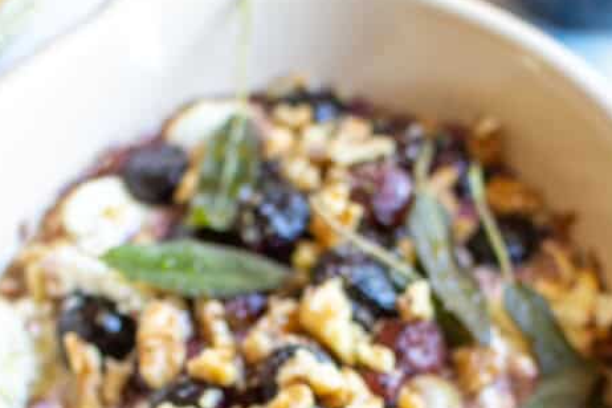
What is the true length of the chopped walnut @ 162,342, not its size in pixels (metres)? Around 0.020 m
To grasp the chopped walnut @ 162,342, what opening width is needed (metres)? Around 0.012 m
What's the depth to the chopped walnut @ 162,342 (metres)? Around 0.475 m
